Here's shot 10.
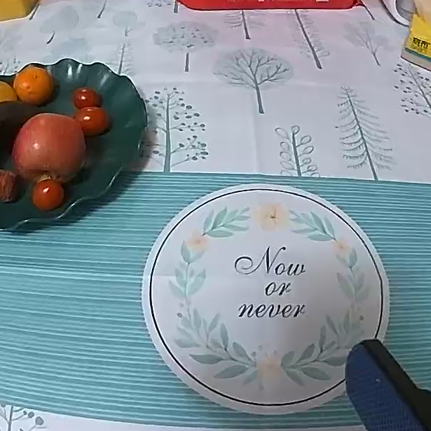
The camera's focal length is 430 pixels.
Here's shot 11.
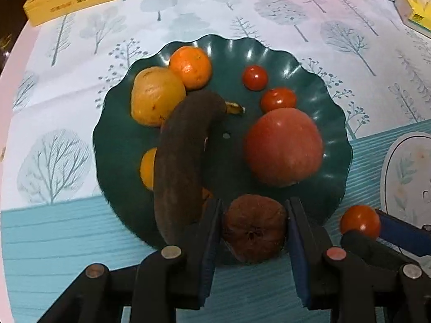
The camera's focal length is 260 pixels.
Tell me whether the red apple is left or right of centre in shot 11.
right
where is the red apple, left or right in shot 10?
left
